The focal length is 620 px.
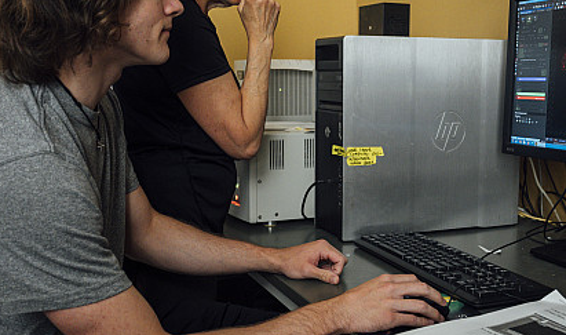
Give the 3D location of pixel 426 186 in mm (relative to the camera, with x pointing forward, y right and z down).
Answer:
(1330, 311, 42)

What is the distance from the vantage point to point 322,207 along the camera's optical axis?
4.60ft

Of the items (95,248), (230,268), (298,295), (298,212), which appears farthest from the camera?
(298,212)

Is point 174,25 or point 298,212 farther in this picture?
point 298,212

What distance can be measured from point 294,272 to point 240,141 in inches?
12.6

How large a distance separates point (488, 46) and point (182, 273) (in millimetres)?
819

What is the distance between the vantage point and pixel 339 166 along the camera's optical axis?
129 centimetres

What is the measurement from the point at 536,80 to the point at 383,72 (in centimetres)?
32

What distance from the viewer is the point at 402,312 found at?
2.80 ft

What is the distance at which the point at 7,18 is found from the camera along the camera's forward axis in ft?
3.03

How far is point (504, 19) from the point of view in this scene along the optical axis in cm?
158

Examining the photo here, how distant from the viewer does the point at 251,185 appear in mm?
1489

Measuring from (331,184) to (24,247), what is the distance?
0.68 meters

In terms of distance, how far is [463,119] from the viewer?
1335mm

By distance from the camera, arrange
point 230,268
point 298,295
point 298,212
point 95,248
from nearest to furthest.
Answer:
point 95,248 < point 298,295 < point 230,268 < point 298,212

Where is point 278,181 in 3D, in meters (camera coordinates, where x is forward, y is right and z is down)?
(1.50, -0.01, 0.03)

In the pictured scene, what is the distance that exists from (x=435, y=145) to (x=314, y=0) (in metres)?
1.14

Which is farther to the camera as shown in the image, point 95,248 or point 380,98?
point 380,98

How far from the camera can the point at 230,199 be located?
139 centimetres

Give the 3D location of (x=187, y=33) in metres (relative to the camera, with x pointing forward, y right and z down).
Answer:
(1.25, -0.19, -0.27)

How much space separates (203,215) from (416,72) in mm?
545

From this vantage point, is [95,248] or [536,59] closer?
[95,248]

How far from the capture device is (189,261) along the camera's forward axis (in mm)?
1266
